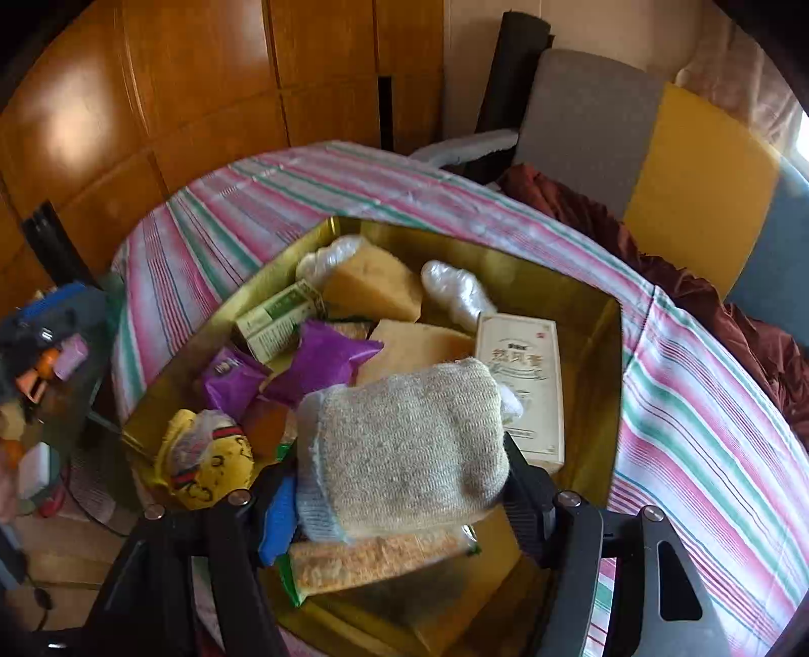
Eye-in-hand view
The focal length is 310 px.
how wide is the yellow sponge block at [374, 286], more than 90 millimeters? no
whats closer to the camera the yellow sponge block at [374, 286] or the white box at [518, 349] The white box is nearer.
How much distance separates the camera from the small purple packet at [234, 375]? Close to 18.8 centimeters.
